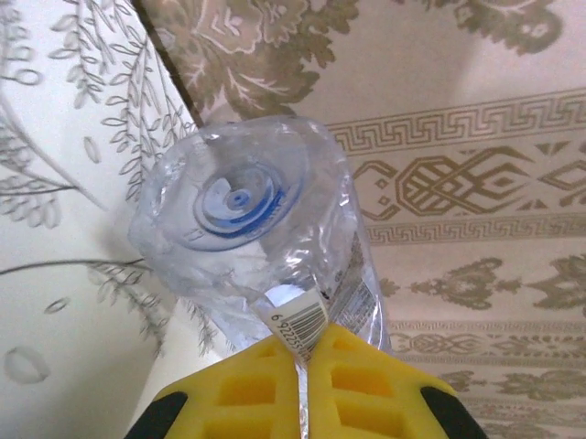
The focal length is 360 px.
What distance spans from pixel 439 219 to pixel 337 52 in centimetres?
8.0

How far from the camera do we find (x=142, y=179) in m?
0.094

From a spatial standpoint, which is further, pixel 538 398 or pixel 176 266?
pixel 538 398

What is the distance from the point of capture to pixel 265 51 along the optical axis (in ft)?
0.338

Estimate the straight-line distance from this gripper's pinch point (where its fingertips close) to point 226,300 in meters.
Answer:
0.024

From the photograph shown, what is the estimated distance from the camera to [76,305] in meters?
0.073

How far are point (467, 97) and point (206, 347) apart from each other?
0.113m

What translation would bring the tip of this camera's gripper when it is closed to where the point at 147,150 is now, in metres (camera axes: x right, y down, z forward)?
(-0.042, -0.053, 0.002)

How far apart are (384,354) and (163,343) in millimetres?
60

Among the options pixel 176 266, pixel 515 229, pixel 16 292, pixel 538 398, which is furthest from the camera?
pixel 538 398

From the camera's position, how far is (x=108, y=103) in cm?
8.4

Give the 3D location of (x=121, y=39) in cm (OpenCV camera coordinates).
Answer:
(-4.4, -4.5, 8.9)

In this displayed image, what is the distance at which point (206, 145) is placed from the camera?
10.7 centimetres

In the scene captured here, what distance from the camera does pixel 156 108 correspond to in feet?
0.329

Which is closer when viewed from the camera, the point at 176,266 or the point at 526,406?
the point at 176,266

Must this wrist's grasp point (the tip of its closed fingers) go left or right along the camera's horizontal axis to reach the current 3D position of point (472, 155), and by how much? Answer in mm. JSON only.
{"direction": "right", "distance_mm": 58}

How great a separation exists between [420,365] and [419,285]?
0.113m

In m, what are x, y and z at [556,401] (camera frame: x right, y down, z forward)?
(0.206, 0.143, 0.279)

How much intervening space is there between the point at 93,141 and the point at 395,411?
0.081 m

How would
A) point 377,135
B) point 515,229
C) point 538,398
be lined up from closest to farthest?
1. point 377,135
2. point 515,229
3. point 538,398

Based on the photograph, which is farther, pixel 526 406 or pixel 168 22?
pixel 526 406

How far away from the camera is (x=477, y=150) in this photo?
4.65 inches

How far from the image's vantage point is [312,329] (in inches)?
3.28

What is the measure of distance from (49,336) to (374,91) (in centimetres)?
10.2

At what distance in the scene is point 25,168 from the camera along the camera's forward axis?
6.5cm

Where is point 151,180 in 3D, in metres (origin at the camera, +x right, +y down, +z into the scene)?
(-0.040, -0.011, 0.098)

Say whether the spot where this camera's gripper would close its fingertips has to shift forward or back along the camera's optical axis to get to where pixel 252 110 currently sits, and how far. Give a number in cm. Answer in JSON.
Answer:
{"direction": "forward", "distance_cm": 2.5}
